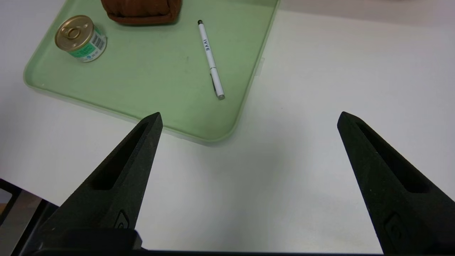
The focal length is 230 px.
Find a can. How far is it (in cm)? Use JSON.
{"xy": [81, 38], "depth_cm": 34.8}
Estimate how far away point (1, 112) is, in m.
0.38
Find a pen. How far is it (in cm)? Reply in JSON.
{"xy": [210, 58], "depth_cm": 32.4}
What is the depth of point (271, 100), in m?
0.30
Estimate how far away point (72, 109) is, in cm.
35.6
